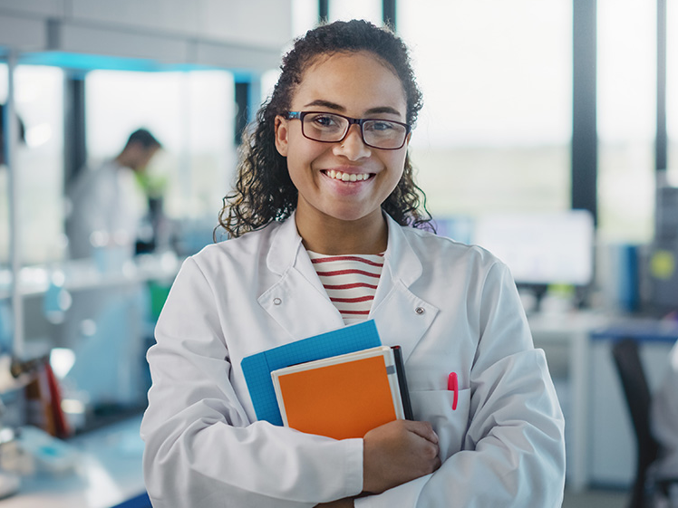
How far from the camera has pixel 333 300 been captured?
4.03ft

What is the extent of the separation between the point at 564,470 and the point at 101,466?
1366mm

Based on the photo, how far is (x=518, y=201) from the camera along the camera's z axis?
4.98 metres

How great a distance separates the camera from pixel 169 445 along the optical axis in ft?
3.59

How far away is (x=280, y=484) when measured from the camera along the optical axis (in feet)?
3.42

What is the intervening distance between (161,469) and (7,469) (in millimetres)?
1110

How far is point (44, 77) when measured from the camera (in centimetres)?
301

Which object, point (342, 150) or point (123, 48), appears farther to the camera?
point (123, 48)

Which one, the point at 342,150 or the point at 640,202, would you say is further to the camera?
the point at 640,202

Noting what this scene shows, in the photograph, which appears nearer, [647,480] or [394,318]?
[394,318]

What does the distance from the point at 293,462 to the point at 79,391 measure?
5.95ft

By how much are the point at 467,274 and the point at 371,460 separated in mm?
325

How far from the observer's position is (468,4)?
15.9 feet

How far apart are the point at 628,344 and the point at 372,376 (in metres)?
1.45

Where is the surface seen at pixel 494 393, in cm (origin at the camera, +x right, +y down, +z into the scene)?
(22, 19, 112)

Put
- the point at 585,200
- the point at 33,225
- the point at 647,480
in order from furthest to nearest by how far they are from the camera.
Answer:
the point at 585,200, the point at 33,225, the point at 647,480

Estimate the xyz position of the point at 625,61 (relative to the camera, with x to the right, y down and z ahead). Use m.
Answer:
(1.57, -1.05, 4.42)

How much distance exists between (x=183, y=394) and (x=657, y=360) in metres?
2.95

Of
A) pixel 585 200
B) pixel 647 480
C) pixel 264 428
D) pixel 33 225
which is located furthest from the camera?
pixel 585 200

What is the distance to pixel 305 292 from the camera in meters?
1.21

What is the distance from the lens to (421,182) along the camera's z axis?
59.4 inches

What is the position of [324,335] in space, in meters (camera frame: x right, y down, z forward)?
(-0.02, 0.11, 1.08)

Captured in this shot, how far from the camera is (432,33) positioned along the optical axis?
4924 millimetres
